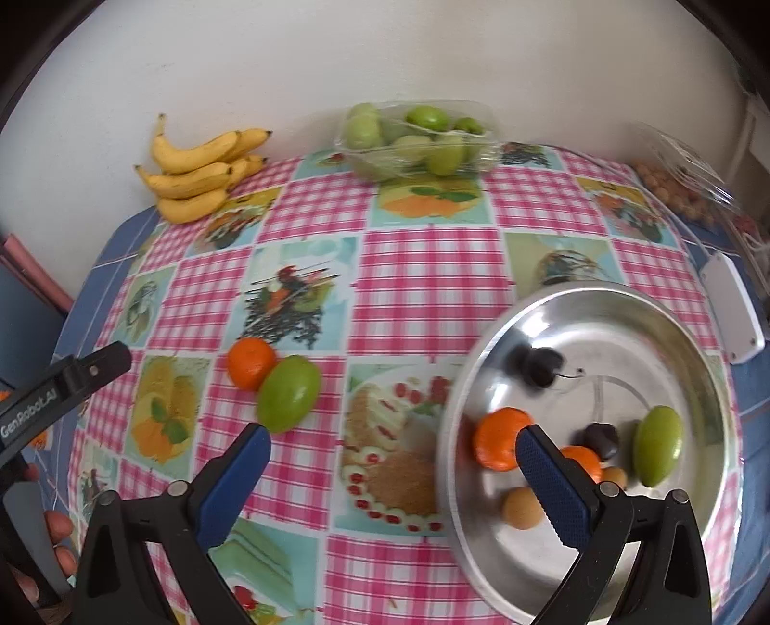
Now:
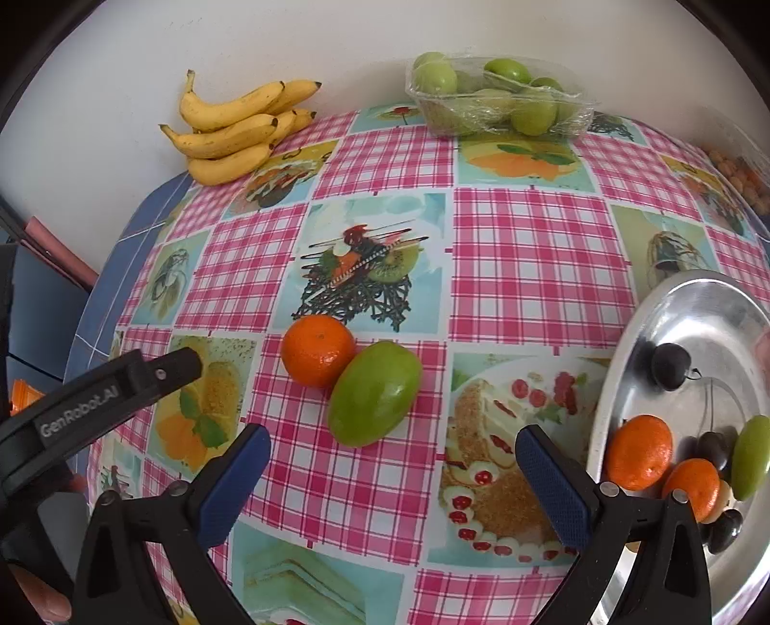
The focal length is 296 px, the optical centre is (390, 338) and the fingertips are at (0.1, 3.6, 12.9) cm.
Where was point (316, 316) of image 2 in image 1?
[252, 338]
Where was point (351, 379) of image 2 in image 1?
[270, 385]
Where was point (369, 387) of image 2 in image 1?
[282, 390]
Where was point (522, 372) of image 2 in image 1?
[403, 377]
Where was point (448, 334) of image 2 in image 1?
[347, 350]
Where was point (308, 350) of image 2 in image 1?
[242, 363]
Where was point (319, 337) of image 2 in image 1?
[250, 353]
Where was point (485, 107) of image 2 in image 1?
[398, 157]
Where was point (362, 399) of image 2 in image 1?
[277, 400]
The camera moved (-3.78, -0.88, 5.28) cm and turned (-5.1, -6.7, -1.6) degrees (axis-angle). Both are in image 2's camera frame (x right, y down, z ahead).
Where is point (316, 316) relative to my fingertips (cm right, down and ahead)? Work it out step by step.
In image 1: (252, 338)
Lens distortion: too large to triangulate
Depth ≈ 15.3 cm
Right of the camera = (x - centre x) × depth / focal length = (316 - 390) × 15.3 / 296 = -3.8 cm
Down from the camera = (y - centre y) × depth / focal length = (316 - 338) × 15.3 / 296 = -1.1 cm
Offset = (right, down, depth) - fingertips = (-3.8, -1.1, 15.3) - (0.1, 3.6, 12.9) = (-3.9, -4.7, 2.4) cm
Between the fingers? no
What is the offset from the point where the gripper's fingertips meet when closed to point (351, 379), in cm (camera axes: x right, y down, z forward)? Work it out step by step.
In image 1: (270, 385)
Lens distortion: too large to triangulate
Depth ≈ 13.1 cm
Right of the camera = (x - centre x) × depth / focal length = (351 - 390) × 13.1 / 296 = -1.7 cm
Down from the camera = (y - centre y) × depth / focal length = (379 - 338) × 13.1 / 296 = 1.8 cm
Offset = (right, down, depth) - fingertips = (-1.7, 1.8, 13.1) - (0.1, 3.6, 12.9) = (-1.8, -1.8, 0.2) cm
Between the fingers? maybe
